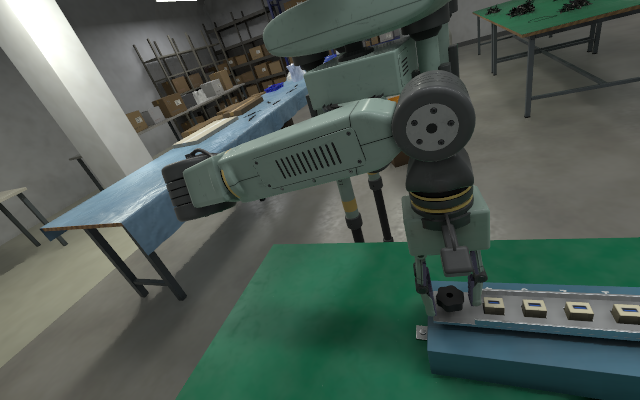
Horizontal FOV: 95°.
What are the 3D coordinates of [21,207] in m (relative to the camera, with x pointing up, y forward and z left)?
(-0.111, 4.348, 4.421)

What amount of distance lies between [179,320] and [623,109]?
373.3cm

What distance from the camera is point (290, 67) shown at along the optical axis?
12.869 ft

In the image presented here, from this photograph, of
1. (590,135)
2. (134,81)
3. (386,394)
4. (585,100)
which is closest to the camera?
(386,394)

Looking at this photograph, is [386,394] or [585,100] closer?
[386,394]

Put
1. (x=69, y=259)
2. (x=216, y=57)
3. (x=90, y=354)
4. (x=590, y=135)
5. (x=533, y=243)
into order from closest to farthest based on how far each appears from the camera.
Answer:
(x=533, y=243) → (x=90, y=354) → (x=590, y=135) → (x=69, y=259) → (x=216, y=57)

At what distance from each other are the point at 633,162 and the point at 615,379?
7.540 feet

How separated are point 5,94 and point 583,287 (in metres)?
6.504

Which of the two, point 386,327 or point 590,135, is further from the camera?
point 590,135

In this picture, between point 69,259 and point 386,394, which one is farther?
point 69,259

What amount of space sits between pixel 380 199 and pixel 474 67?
16.413ft

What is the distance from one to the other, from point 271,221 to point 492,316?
2232mm

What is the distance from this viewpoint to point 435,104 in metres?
0.237

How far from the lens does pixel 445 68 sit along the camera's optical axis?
60.8cm

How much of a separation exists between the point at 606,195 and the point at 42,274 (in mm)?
4639

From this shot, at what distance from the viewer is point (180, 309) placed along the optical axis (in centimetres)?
189.3

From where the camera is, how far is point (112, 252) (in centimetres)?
193.2

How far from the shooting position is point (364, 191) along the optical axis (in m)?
2.497

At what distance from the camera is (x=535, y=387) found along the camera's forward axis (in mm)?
357

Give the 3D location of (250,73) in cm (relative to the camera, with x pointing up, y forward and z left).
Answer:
(357.7, 830.3, 196.5)

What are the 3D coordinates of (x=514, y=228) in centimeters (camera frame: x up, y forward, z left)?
(-16.1, 166.4, -110.2)

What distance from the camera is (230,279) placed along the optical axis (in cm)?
200.7

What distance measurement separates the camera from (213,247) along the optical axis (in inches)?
95.58
